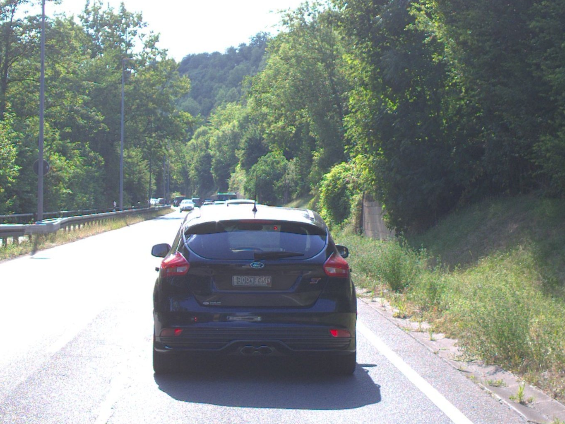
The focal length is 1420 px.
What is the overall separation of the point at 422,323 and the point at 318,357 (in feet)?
21.8

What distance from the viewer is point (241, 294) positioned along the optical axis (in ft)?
38.0

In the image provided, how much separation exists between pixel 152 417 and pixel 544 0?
52.5 ft

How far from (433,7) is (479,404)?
913 inches

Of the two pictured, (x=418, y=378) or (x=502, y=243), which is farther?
(x=502, y=243)

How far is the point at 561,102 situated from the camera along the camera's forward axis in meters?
24.3

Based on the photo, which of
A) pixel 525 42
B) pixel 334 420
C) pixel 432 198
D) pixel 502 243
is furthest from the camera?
pixel 432 198

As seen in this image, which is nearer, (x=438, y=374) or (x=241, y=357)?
(x=241, y=357)

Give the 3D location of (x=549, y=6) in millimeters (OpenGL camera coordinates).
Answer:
(4831, 3702, -25819)

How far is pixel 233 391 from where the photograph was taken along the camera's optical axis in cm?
1130

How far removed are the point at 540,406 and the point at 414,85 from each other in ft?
74.2

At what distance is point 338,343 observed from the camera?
454 inches

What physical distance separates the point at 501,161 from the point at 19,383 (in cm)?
2159

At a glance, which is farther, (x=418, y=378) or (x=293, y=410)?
(x=418, y=378)

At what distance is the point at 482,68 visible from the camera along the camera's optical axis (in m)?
27.5

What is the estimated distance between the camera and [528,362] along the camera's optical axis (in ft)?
42.5

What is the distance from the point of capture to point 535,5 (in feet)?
79.8

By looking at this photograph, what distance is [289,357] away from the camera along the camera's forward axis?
38.9 feet

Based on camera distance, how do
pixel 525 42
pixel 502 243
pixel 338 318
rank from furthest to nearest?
pixel 502 243 → pixel 525 42 → pixel 338 318

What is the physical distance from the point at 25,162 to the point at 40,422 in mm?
51593

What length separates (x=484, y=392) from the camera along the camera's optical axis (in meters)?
11.3

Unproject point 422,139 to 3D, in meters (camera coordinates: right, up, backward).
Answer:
(3.37, 1.72, -34.13)

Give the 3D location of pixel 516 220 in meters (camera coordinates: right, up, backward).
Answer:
(4.65, -0.17, -28.32)
